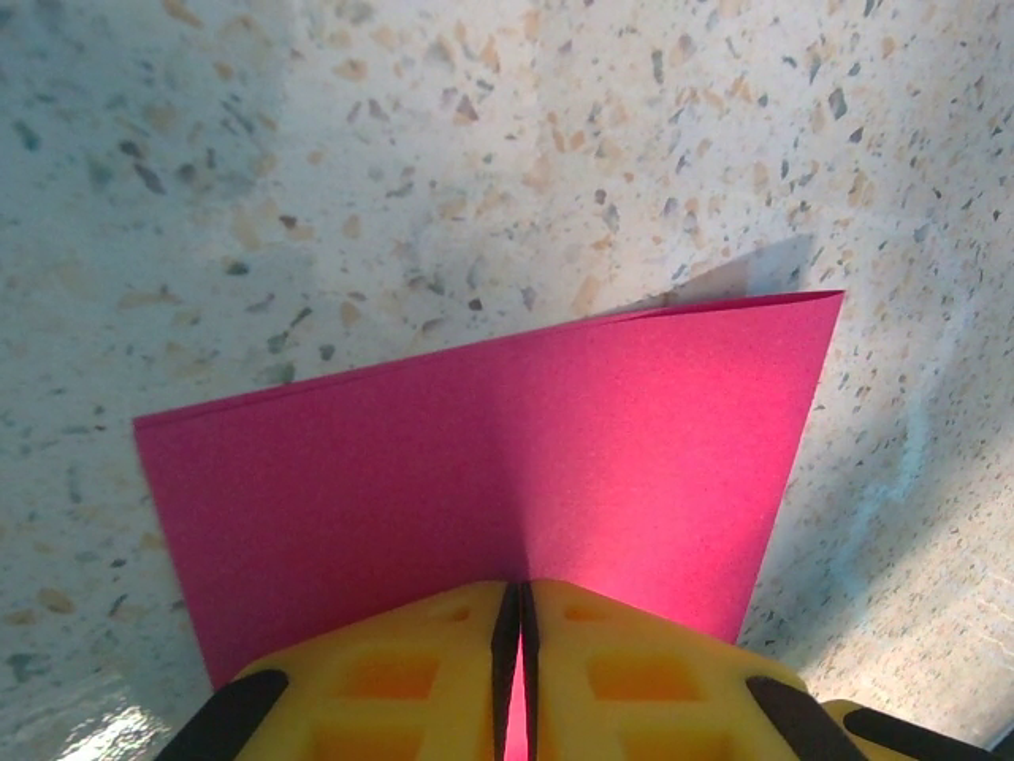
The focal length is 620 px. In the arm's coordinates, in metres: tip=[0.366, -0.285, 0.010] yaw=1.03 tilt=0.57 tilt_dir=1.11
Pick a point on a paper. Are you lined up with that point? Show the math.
Paper: pixel (610, 455)
Where the gripper would land: (513, 604)
Gap right in the image ≈ 0.015 m
Gap up in the image ≈ 0.024 m
Image right, in the arm's axes = (cos(yaw), sin(yaw)) = (cos(1.03), sin(1.03)) = (0.515, 0.857)
Image up, in the arm's axes = (-sin(yaw), cos(yaw)) = (-0.857, 0.515)
Move = gap right × image right + gap up × image up = 0.015 × (0.515, 0.857) + 0.024 × (-0.857, 0.515) = (-0.013, 0.025) m
New position = tip + move = (0.366, -0.285) + (-0.013, 0.025) = (0.353, -0.260) m
Distance to move = √((-0.013)² + 0.025²) = 0.028 m
Lined up (within 0.02 m)? 0.028 ≥ 0.02, so no
